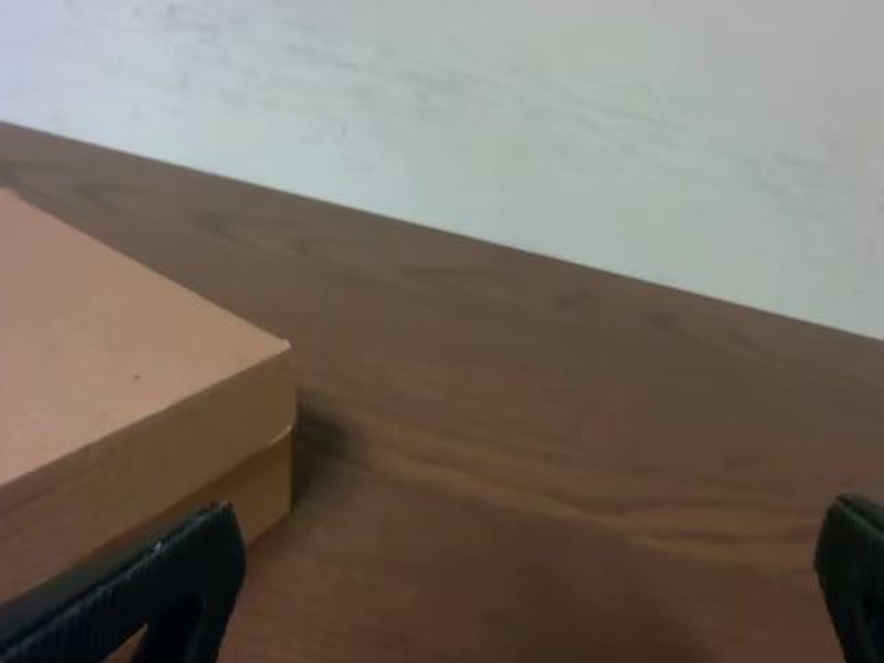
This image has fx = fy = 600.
<question>The box @ [118, 402]: nearer than 38 centimetres to the end effector's fingertips? (Y/N)</question>
<answer>Y</answer>
